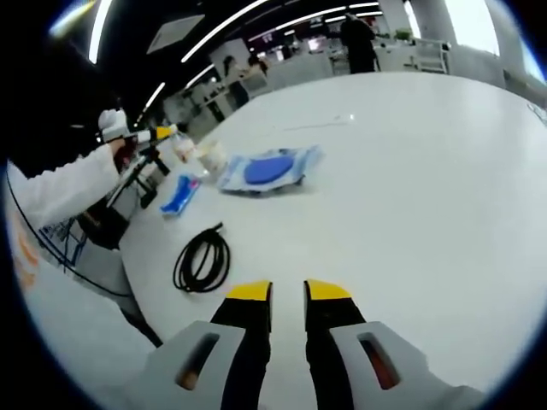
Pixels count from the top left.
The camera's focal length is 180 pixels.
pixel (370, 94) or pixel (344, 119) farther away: pixel (370, 94)
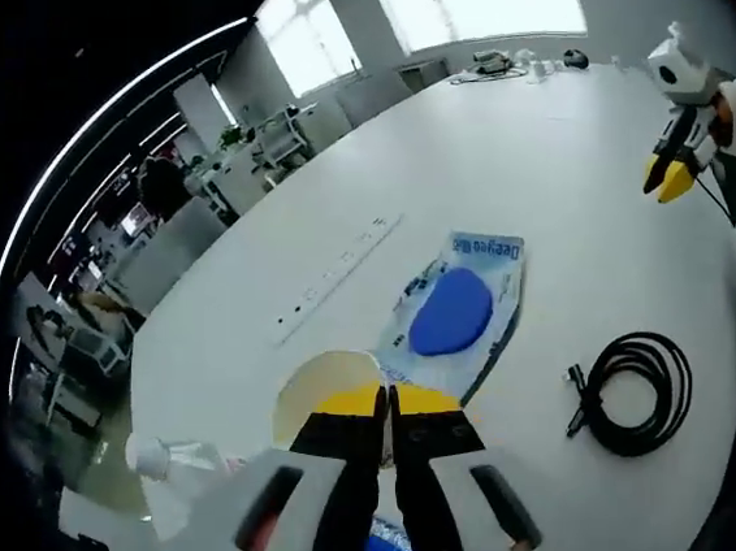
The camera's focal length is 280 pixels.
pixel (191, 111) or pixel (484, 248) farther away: pixel (191, 111)
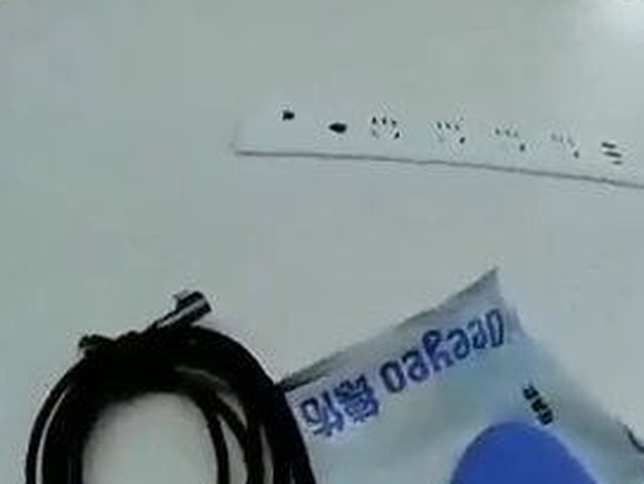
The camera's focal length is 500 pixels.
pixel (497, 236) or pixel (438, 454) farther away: pixel (497, 236)
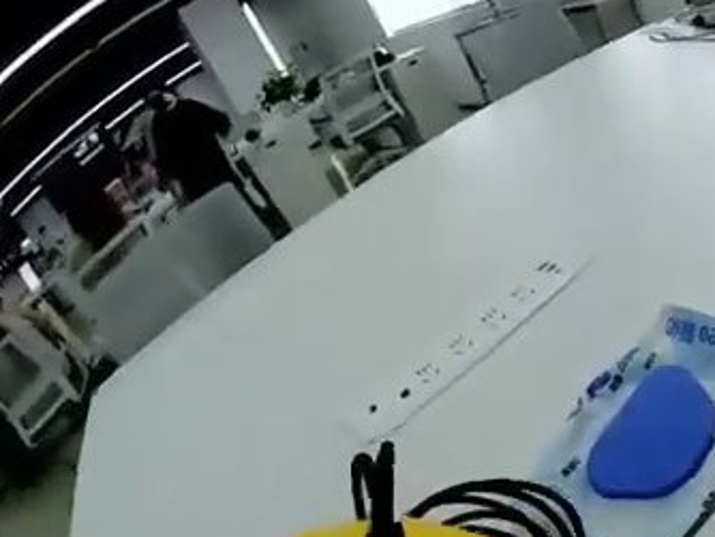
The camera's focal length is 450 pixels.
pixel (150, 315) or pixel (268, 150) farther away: pixel (268, 150)
